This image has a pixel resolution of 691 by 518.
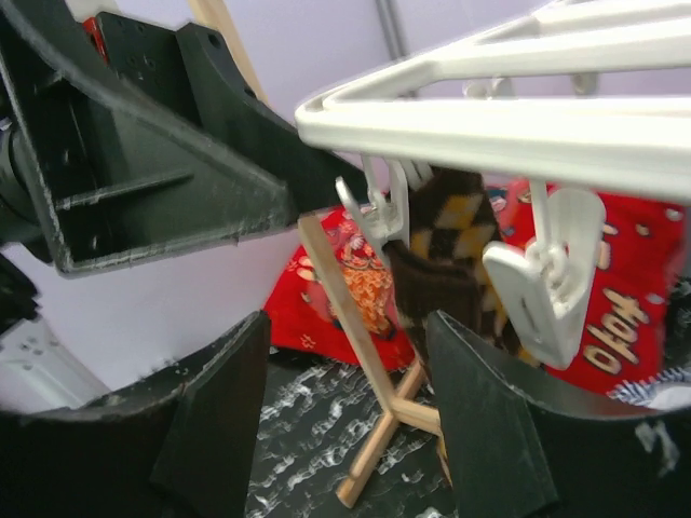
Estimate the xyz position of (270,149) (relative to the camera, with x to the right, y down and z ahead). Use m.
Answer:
(-0.036, -0.052, 0.191)

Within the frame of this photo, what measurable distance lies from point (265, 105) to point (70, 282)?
29.23 inches

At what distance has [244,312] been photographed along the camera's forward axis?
3.085 ft

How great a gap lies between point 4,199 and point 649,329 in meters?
0.595

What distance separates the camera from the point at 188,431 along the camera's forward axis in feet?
0.242

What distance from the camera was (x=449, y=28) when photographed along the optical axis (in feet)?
2.443

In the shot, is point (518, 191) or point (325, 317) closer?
point (518, 191)

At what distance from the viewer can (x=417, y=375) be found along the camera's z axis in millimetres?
626

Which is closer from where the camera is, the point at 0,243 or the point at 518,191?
the point at 0,243

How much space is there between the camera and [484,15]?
0.669 metres

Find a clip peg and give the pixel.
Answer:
[373,210]

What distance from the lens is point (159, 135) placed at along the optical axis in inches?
5.23

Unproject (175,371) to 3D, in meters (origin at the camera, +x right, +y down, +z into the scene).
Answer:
(-0.037, 0.023, 0.090)

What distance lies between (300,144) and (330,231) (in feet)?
1.984

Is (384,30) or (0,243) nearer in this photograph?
(0,243)

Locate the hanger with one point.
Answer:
(486,130)

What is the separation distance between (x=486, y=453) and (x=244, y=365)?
0.204ft

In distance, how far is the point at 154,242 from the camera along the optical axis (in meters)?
0.146

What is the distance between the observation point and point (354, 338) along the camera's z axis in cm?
47.2
